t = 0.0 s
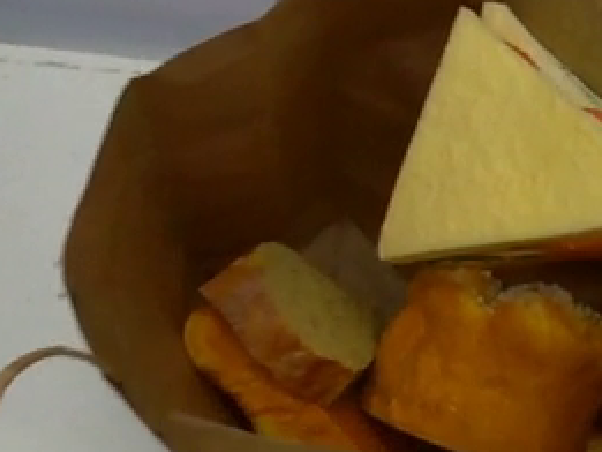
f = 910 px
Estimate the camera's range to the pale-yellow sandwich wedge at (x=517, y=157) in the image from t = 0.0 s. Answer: 37.0cm
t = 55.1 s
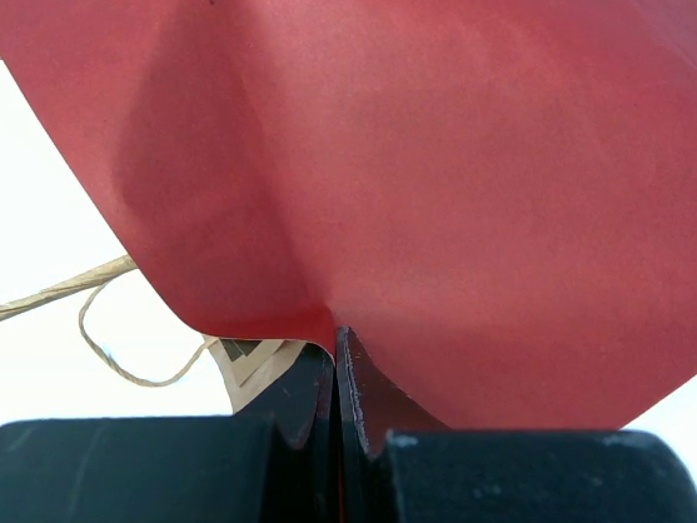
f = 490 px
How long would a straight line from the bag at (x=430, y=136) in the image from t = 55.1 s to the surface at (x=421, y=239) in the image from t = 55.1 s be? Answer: 4.1cm
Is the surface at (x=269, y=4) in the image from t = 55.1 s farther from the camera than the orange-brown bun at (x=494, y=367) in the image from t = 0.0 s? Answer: No
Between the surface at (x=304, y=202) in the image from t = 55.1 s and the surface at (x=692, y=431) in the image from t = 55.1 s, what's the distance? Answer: 26.6cm
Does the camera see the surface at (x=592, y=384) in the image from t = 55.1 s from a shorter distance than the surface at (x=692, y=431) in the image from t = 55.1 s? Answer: Yes
